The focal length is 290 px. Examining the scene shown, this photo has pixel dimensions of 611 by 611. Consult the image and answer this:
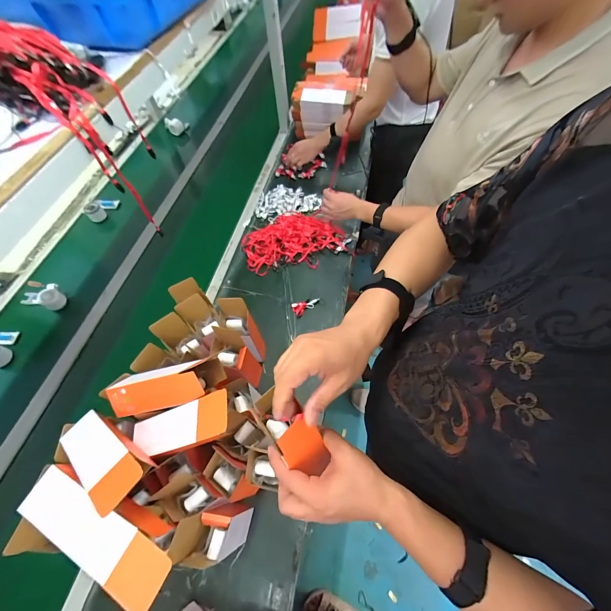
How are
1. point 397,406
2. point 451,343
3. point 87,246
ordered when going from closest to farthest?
1. point 451,343
2. point 397,406
3. point 87,246

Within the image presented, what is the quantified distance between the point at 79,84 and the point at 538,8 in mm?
730

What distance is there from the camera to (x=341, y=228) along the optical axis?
956 mm

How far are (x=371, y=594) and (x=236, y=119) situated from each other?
223.4 cm

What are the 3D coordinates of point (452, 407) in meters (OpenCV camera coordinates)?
(0.151, 0.104, 0.293)

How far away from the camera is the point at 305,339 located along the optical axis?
1.106 ft

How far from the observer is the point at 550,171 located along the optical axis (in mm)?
257

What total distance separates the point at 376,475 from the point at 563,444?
0.20m

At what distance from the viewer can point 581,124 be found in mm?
239

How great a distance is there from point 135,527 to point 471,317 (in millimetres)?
503

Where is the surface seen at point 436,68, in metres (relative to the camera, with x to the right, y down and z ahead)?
(0.304, -0.549, 0.664)

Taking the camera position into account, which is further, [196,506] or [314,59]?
[314,59]

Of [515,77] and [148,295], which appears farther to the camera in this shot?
[148,295]

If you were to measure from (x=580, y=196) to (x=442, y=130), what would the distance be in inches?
22.05

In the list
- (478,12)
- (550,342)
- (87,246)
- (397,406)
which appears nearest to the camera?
(550,342)

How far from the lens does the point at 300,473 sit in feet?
1.13

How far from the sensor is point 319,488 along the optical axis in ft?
1.09

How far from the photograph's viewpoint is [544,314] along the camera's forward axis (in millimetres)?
218

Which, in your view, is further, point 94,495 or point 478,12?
point 478,12

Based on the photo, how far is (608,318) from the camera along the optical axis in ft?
0.58

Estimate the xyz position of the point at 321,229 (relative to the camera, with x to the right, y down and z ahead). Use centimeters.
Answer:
(5.4, -25.7, 96.7)

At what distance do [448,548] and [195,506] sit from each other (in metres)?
0.41

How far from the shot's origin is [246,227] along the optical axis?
41.83 inches
